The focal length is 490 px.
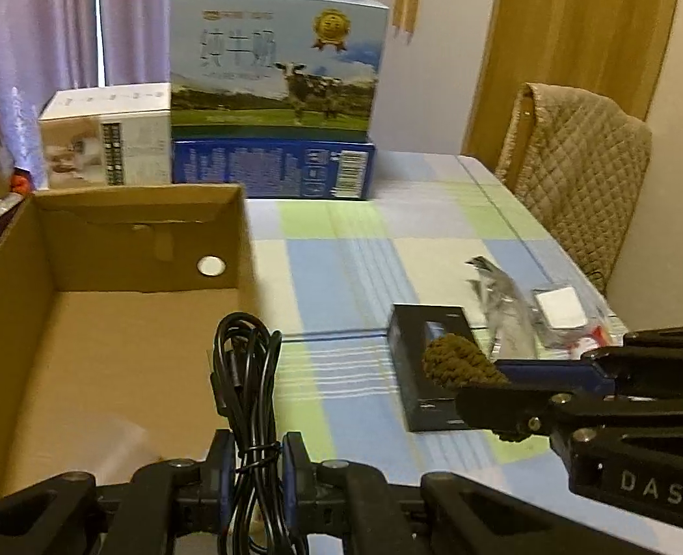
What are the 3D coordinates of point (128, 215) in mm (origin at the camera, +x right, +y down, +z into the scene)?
(-201, -63, 431)

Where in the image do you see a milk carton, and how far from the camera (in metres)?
(278, 67), 0.573 metres

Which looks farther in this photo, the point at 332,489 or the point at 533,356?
the point at 533,356

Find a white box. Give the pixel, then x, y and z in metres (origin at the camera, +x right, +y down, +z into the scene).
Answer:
(108, 143), at (-0.302, -0.186, 0.577)

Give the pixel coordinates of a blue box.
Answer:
(270, 169)

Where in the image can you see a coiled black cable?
[248, 386]

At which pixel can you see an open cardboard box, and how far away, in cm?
[13, 328], 34.7 cm

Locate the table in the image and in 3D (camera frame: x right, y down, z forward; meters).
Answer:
(339, 250), at (-0.002, -0.034, 0.615)

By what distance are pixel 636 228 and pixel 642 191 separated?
0.09 m

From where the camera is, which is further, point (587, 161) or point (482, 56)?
point (587, 161)

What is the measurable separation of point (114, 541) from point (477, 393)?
15.1 cm

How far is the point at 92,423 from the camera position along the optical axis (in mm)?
355

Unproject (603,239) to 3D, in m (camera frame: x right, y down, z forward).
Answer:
(0.650, -0.106, 1.070)

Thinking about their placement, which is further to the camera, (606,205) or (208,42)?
(606,205)

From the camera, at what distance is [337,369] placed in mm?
460

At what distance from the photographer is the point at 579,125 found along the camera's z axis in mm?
893

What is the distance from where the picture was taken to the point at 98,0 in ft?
3.96

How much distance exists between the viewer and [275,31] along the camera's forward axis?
0.54m

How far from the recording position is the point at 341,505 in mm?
90

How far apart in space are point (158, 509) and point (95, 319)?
1.418ft

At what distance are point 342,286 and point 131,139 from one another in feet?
1.11

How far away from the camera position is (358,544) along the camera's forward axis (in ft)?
0.23

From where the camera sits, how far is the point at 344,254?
60.9cm
